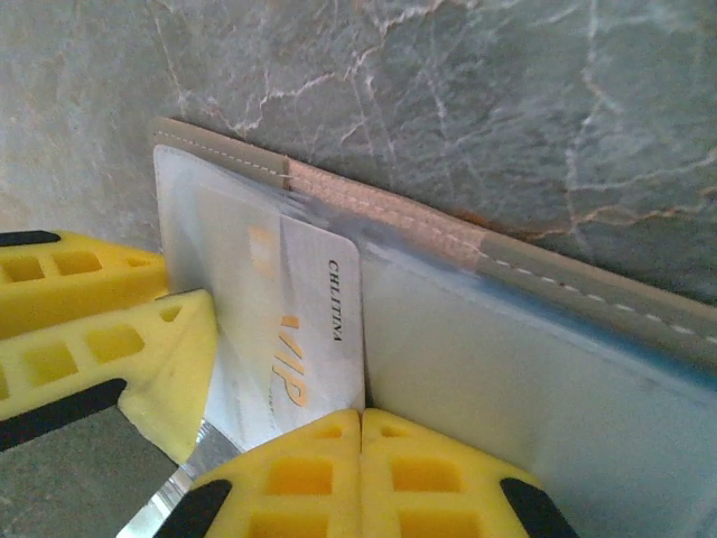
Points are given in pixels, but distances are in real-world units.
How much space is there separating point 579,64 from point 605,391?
41mm

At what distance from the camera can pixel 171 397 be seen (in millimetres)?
94

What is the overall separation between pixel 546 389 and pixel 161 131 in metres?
0.116

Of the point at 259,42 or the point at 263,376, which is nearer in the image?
the point at 259,42

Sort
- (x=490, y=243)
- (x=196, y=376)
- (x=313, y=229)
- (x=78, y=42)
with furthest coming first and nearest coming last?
1. (x=78, y=42)
2. (x=196, y=376)
3. (x=313, y=229)
4. (x=490, y=243)

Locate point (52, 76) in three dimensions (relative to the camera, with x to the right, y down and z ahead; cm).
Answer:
(-12.3, -7.5, 17.2)

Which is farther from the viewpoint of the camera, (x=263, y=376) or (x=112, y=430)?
(x=263, y=376)

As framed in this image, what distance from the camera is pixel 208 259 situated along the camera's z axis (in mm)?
115

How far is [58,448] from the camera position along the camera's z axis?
3.03 inches

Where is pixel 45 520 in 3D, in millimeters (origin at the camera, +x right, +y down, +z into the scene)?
(-60, 48, 82)

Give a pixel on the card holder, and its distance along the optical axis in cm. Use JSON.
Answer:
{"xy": [560, 286], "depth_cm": 5.8}

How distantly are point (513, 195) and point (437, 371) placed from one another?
32 mm

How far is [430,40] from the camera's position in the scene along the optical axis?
0.061m

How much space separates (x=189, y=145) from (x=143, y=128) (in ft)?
0.103

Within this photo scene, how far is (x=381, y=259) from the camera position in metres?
0.075

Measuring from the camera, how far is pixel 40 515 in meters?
0.081

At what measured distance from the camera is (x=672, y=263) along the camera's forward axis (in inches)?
1.97

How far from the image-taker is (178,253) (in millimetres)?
122
